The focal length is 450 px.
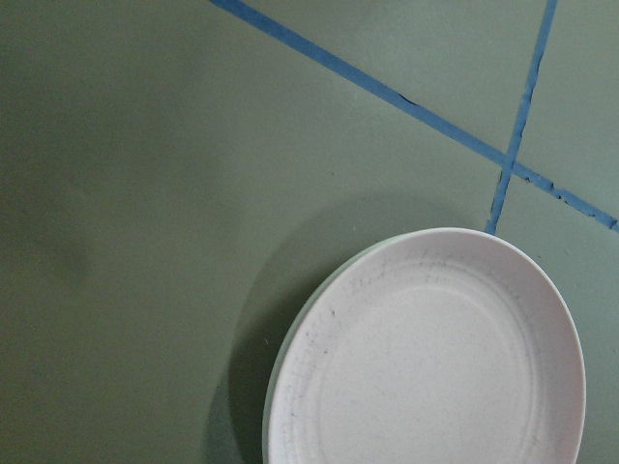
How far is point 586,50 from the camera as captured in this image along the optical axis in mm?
377

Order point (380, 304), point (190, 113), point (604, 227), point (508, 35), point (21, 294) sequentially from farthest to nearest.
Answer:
point (604, 227), point (508, 35), point (380, 304), point (190, 113), point (21, 294)

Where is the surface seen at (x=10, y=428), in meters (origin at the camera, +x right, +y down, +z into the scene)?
(-0.152, 0.098, 0.226)

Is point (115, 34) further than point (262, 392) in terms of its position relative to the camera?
No

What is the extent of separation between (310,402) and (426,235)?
0.122 m

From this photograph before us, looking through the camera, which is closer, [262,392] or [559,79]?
[262,392]

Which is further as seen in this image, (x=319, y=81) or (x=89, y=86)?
(x=319, y=81)

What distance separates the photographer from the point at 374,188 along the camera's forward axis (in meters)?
0.303

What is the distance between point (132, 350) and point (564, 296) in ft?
1.075

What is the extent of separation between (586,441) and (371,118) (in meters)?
0.323

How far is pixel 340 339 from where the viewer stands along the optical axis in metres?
0.276

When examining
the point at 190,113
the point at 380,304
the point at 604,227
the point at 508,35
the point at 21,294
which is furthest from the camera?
the point at 604,227

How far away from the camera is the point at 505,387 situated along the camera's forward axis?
0.323m

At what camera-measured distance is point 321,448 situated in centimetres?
27.2

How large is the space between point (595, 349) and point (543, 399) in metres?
0.090

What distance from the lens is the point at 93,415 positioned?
0.240m

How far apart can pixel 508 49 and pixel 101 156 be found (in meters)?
0.303

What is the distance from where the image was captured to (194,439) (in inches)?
10.18

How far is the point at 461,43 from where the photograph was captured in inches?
13.03

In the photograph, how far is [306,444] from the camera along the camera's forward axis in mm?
267

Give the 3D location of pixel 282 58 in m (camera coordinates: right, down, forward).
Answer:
(-0.017, -0.110, 0.281)

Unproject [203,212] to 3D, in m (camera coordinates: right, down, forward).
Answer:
(-0.062, -0.013, 0.262)

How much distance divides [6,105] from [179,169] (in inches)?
3.53
